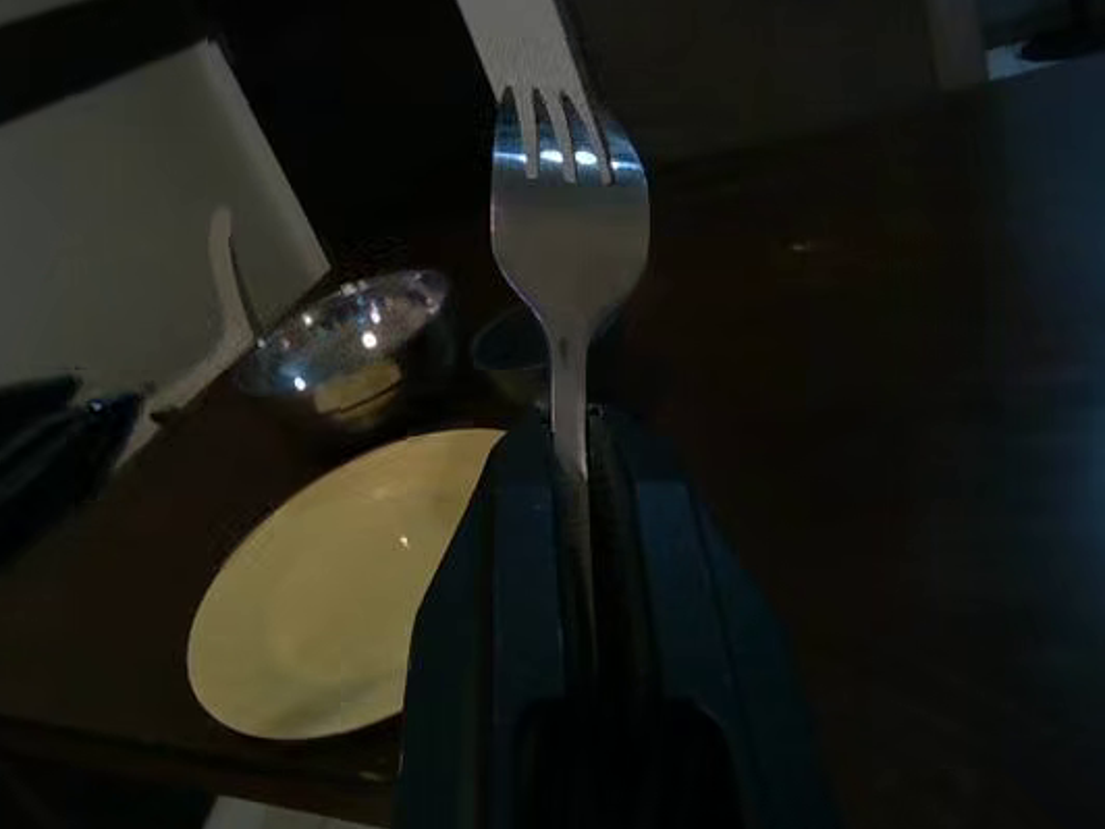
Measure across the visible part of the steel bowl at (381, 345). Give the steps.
True size ≈ 13.4 cm
Edges: (269, 405), (449, 310)
Apparent size = √((449 - 269)² + (405 - 310)²) = 204 px
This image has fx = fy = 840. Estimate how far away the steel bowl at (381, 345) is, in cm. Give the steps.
Distance from the camera = focal length · true size / apparent size = 840 · 13.4 / 204 = 55.2 cm
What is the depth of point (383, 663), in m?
0.36
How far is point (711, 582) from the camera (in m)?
0.07
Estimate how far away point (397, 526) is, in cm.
45.9
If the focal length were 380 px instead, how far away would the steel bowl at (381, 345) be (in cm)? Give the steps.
Distance from the camera = focal length · true size / apparent size = 380 · 13.4 / 204 = 25.0 cm
